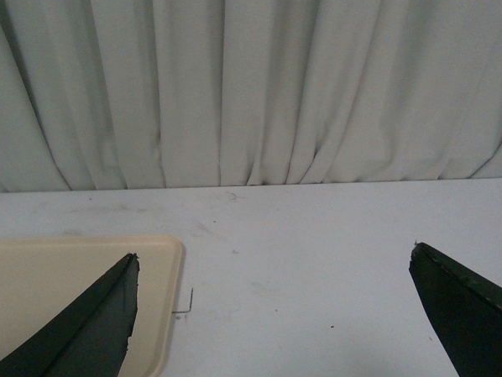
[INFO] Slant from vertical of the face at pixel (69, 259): 89°
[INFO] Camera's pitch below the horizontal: 32°
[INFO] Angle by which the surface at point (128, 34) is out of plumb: 3°
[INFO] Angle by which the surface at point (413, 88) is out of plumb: 5°
